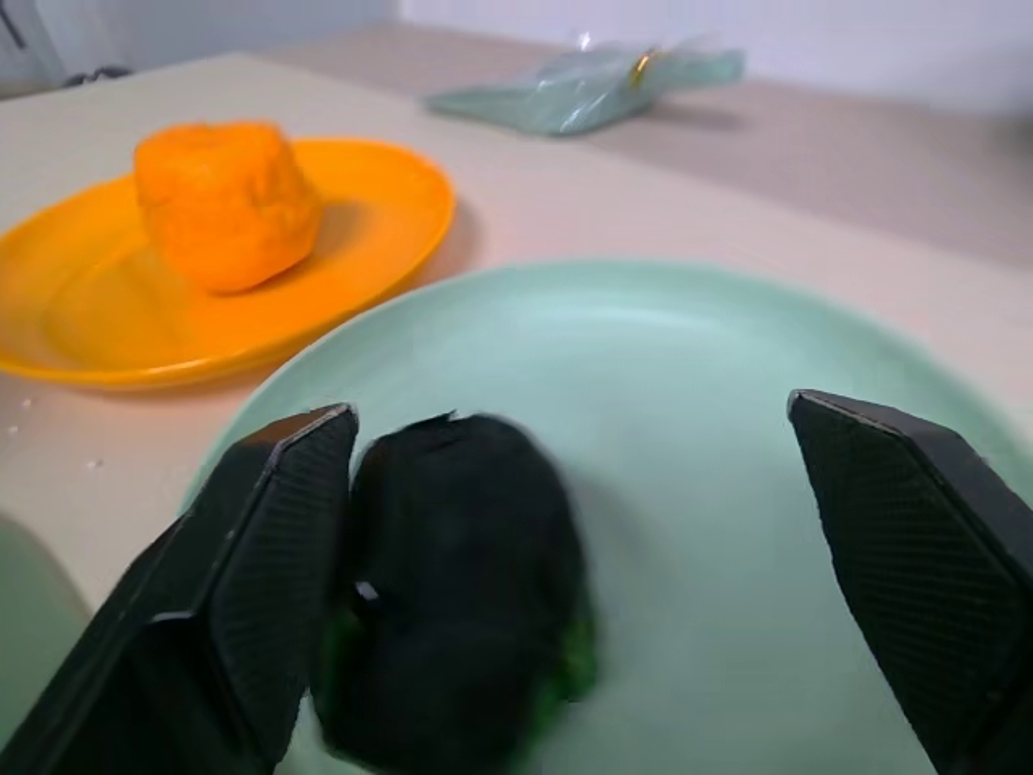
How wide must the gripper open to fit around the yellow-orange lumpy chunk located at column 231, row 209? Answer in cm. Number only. 6.1
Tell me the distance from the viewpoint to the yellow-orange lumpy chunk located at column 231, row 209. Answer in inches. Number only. 9.2
